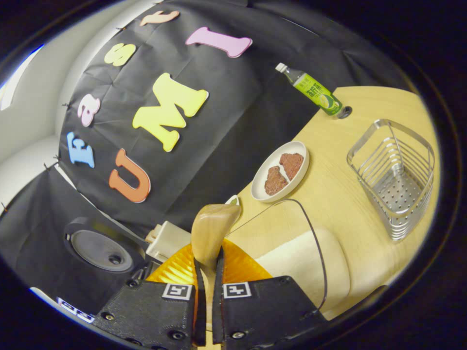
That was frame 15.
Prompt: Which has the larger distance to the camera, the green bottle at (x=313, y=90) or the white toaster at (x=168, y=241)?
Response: The white toaster.

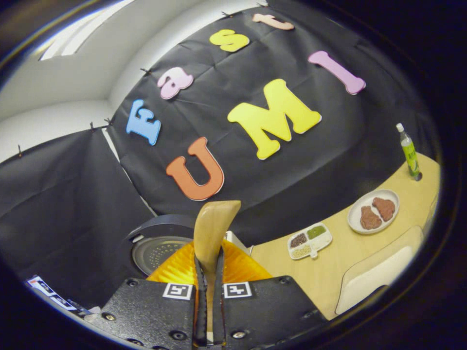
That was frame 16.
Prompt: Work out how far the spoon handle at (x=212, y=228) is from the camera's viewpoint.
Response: 9.8 centimeters.

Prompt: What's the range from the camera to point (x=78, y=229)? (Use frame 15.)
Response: 21.1 centimeters.

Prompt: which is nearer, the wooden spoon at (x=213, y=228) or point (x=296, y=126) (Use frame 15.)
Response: The wooden spoon at (x=213, y=228).

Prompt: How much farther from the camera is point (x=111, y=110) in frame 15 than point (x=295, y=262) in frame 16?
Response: 15.7 centimeters.

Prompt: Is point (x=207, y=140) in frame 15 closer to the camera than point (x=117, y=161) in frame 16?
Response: Yes.

